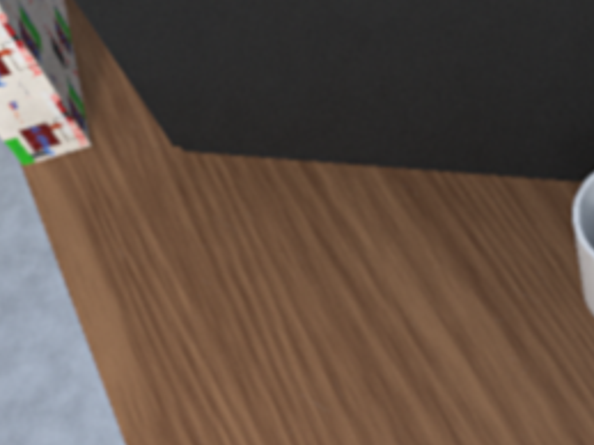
> Compute the depth of the laptop @ x=397, y=44 in camera coordinates. [mm] A rough figure will do.
550 mm.
> Find the depth of the point at x=588, y=228. [mm] A rough figure will do.
574 mm.
> Which is nearer in depth, the point at x=72, y=141 or the point at x=10, y=196?
The point at x=72, y=141.
> Which one is more distant from the lens: the point at x=340, y=170 or the point at x=370, y=44?
The point at x=340, y=170.
> Distance of the point at x=558, y=253 from the lens in mm? A rough figure will do.
633 mm.
> is the point at x=324, y=86 further away than 800 mm from cam
No.
